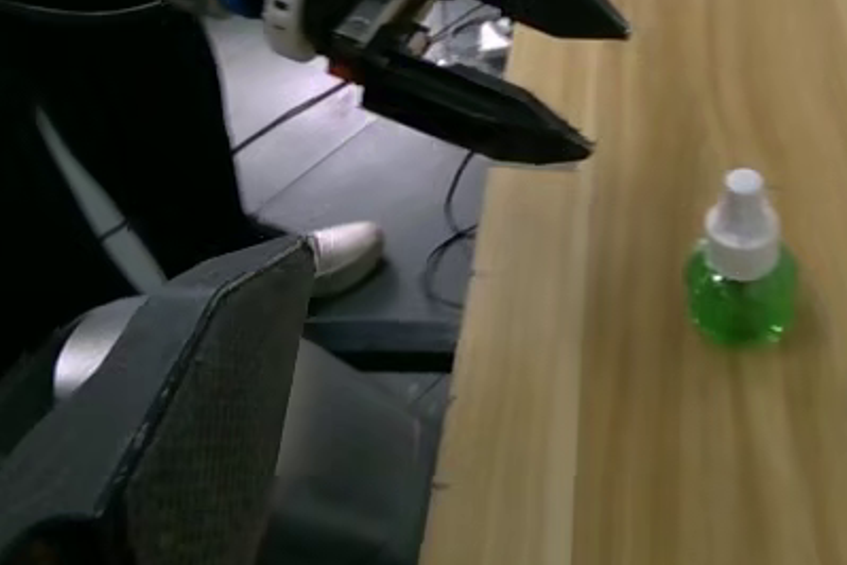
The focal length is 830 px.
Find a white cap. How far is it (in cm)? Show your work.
Location: (739, 224)
Opposite edges: (742, 168), (742, 279)
Apparent size = 279 - 168 = 111 px
True size ≈ 4.3 cm
Depth = focal length · true size / apparent size = 830 · 4.3 / 111 = 32.2 cm
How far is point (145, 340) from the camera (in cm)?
7.3
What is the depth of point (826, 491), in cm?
28.9
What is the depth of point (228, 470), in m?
0.07
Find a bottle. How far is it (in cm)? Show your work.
Location: (739, 270)
Opposite edges: (693, 257), (790, 257)
Apparent size = 790 - 693 = 97 px
True size ≈ 3.7 cm
Depth = focal length · true size / apparent size = 830 · 3.7 / 97 = 31.7 cm
